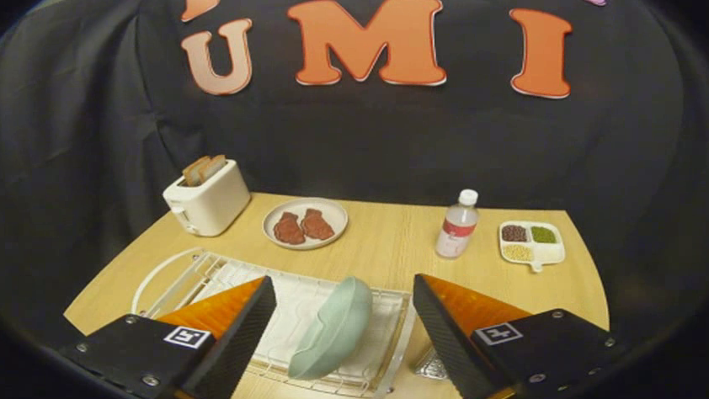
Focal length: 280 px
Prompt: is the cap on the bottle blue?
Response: No, the bottle's cap is white.

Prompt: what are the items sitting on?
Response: They're on a light wood tabletop with a dark cloth hanging behind it.

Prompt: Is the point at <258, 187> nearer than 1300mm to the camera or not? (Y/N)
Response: Y.

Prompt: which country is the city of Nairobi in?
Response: Kenya

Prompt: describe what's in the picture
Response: Two black and orange gripper fingers reach toward a pale green dish on a wire rack, with a toaster holding bread, a plate with two reddish-brown pieces, a bottle and a divided dish behind it, and big letters on the dark backdrop.

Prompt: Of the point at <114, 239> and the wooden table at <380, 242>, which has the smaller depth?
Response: The wooden table at <380, 242>.

